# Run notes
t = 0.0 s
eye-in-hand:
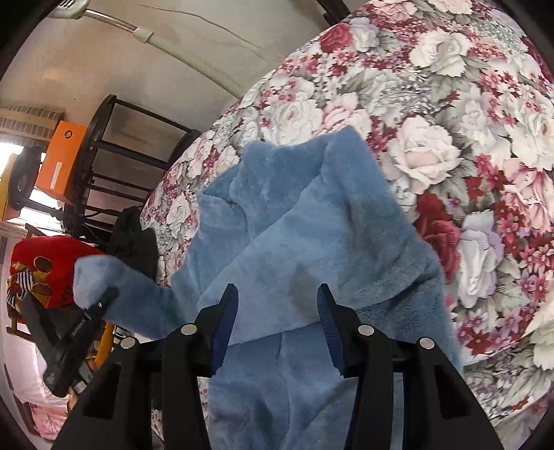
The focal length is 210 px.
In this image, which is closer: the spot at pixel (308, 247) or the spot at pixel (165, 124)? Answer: The spot at pixel (308, 247) is nearer.
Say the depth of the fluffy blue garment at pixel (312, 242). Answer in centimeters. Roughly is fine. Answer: 20 centimetres.
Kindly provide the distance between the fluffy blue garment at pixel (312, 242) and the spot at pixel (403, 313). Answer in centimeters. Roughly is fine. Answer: Estimated: 11 centimetres.
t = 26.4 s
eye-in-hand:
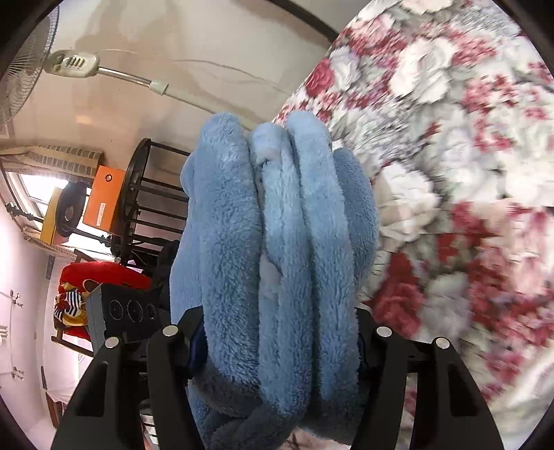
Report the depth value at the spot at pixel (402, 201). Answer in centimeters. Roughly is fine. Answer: The depth is 16 centimetres.
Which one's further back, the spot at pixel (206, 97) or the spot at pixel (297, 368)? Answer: Looks like the spot at pixel (206, 97).
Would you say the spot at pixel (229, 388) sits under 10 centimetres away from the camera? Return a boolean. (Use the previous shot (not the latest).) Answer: false
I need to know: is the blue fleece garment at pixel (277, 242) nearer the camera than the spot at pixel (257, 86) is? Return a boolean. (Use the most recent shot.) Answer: true
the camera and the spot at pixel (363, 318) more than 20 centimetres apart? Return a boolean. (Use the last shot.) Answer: false
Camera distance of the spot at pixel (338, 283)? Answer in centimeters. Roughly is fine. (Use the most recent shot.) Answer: I'd estimate 7 centimetres.
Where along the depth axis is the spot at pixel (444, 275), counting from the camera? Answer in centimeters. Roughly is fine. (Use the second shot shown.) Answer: Roughly 11 centimetres from the viewpoint.
